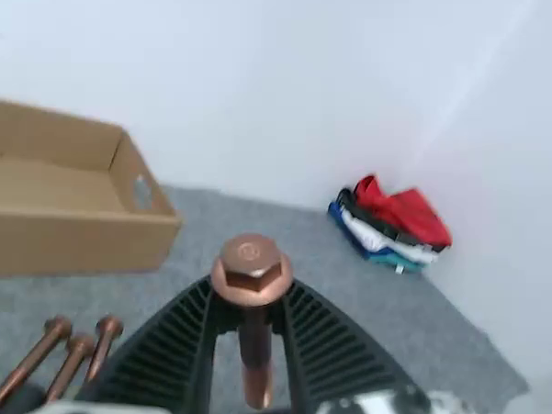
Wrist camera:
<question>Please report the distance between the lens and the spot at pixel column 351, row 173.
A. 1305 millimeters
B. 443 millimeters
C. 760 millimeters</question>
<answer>C. 760 millimeters</answer>
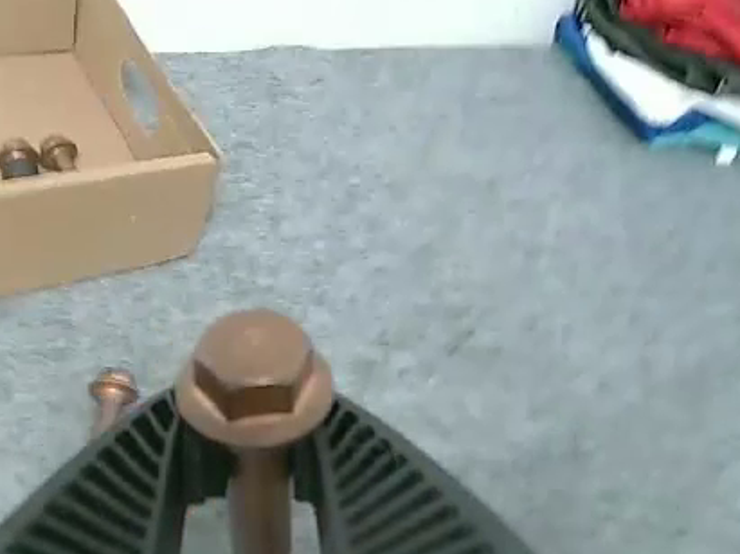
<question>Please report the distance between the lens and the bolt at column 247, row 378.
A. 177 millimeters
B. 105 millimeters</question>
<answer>B. 105 millimeters</answer>
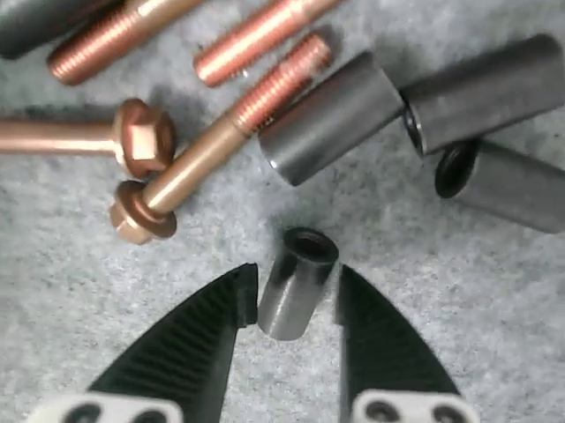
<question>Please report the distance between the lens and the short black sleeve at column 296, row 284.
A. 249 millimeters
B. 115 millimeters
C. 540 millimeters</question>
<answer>B. 115 millimeters</answer>
